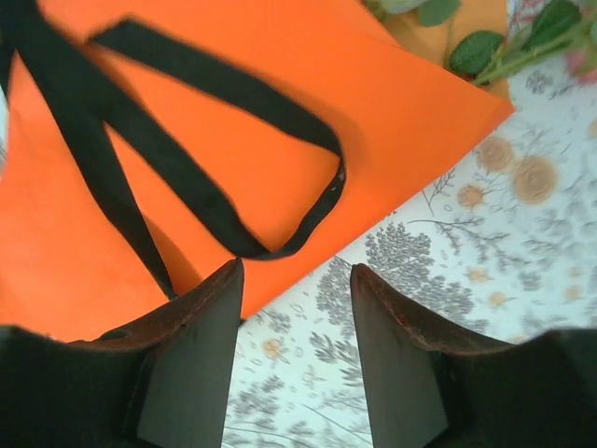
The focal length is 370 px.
Query: whether pixel (279,423) is farther from the viewer than the paper at (410,103)
Reply YES or NO.
Result: YES
Query: How far into the scene is pixel (287,172), counting from the camera (mm)?
Result: 251
Query: Next, the distance between the paper at (410,103) and pixel (279,423). Give it in mm.
Result: 278
Query: How far from the camera would you say pixel (576,87) is (mm)?
Result: 293
